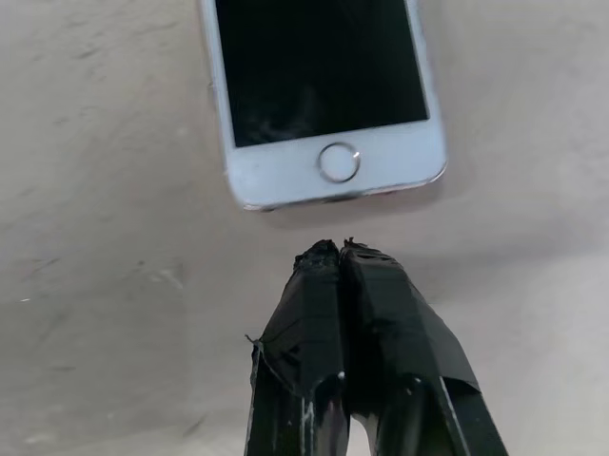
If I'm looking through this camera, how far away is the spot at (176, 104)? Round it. 11 cm
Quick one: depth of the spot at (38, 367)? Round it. 11 cm
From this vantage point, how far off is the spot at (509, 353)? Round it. 11 cm
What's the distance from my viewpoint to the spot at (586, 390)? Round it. 11 cm
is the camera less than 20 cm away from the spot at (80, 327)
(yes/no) yes
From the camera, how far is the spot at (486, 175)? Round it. 11 cm
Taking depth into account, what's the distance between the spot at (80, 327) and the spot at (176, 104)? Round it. 7 cm
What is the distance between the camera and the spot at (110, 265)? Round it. 11 cm
